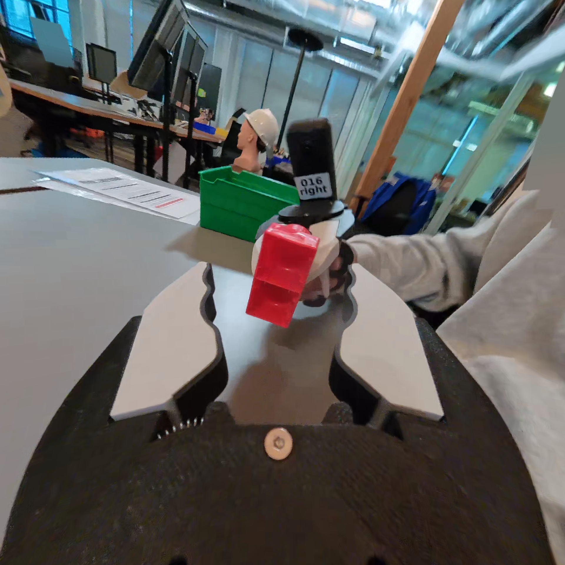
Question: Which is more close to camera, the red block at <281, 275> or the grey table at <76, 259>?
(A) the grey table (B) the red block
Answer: B

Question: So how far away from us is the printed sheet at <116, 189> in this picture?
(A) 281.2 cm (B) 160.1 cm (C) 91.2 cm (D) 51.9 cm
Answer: D

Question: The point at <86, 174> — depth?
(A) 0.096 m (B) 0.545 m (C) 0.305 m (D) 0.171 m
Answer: B

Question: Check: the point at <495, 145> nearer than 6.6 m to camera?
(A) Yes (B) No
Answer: A

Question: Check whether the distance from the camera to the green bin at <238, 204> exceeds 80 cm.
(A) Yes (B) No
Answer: B

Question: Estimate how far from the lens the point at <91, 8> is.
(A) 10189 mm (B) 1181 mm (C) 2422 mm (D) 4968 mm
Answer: D

